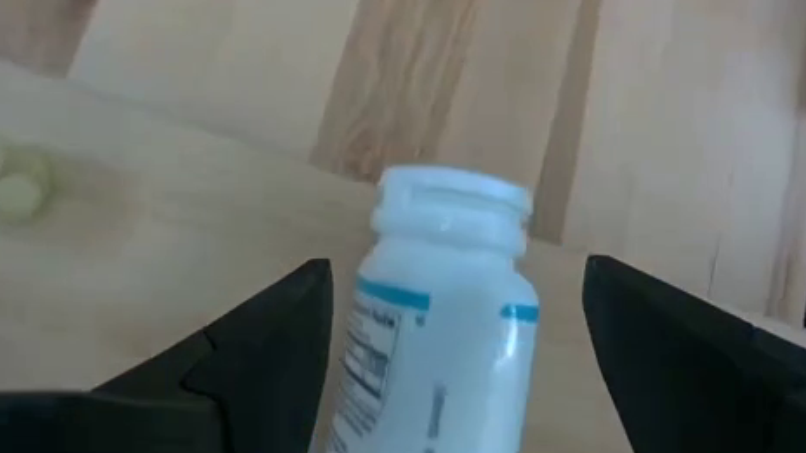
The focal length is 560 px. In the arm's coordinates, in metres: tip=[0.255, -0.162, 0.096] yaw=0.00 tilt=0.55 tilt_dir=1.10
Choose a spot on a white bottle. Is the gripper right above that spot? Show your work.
White bottle: at (442, 325)
Spot straight below the gripper: (442, 282)
Gap right in the picture ~ -0.001 m
Gap up in the picture ~ -0.009 m
Picture right, in the arm's axes = (cos(yaw), sin(yaw)) = (cos(0.00), sin(0.00)) = (1.000, 0.000)
Picture up, in the arm's axes = (-sin(yaw), cos(yaw)) = (0.000, 1.000)
Move = gap right * picture right + gap up * picture up = -0.001 * (1.000, 0.000) + (-0.009) * (0.000, 1.000) = (-0.001, -0.009) m
Target = tip + move = (0.255, -0.162) + (-0.001, -0.009) = (0.254, -0.171) m
Length of the move = sqrt((-0.001)**2 + (-0.009)**2) = 0.009 m
Lined up (within 0.02 m)? 0.009 < 0.02, so yes
